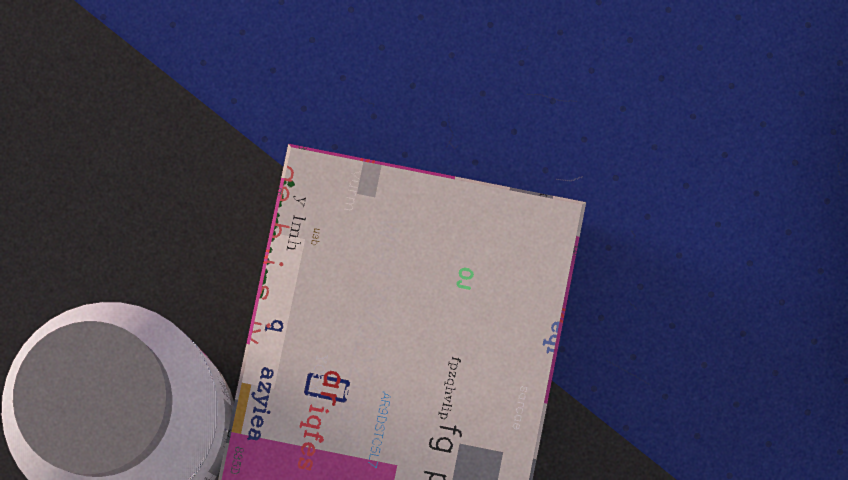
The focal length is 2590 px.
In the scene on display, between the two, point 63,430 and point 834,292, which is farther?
point 834,292

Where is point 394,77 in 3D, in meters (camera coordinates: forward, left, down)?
(0.614, 0.007, -0.038)

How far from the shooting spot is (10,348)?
60.4cm

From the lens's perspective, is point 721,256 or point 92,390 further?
point 721,256

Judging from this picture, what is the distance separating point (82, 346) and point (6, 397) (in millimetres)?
34

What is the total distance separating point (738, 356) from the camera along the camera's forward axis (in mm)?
605

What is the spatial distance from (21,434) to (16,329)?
0.272 feet

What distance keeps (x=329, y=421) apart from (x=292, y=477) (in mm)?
15

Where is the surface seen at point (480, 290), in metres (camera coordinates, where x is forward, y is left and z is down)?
(0.578, -0.013, 0.011)

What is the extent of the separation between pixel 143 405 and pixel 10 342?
0.351 feet

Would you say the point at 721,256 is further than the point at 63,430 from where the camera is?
Yes

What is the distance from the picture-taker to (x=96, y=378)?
1.663 feet

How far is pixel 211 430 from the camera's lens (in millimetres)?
536

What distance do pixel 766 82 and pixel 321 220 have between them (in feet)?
0.374

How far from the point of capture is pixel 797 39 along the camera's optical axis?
615 mm

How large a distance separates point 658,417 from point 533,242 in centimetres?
5.6

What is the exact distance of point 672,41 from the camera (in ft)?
2.017

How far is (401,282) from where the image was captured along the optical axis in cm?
57.8

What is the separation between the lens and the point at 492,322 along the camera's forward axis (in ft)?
1.892

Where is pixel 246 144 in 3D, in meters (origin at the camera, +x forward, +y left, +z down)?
(0.611, 0.042, -0.023)

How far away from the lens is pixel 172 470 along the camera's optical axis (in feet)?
1.734
